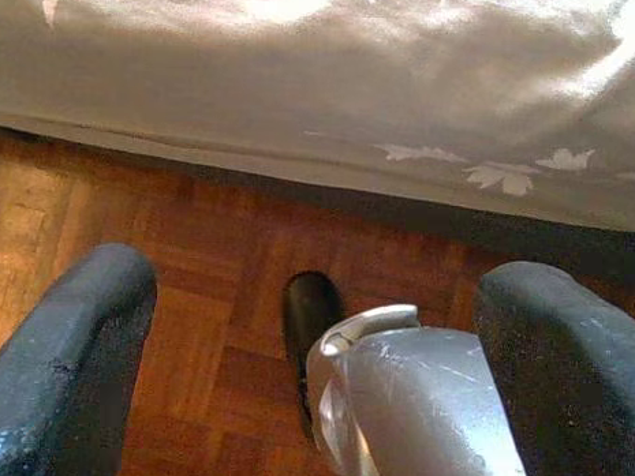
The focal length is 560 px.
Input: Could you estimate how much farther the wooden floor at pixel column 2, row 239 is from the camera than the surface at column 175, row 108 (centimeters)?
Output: 32.1 cm
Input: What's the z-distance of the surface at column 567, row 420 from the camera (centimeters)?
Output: 7.5 cm
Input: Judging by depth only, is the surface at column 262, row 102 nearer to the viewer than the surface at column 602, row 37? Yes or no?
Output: No
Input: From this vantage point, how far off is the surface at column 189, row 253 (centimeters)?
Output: 65.4 cm
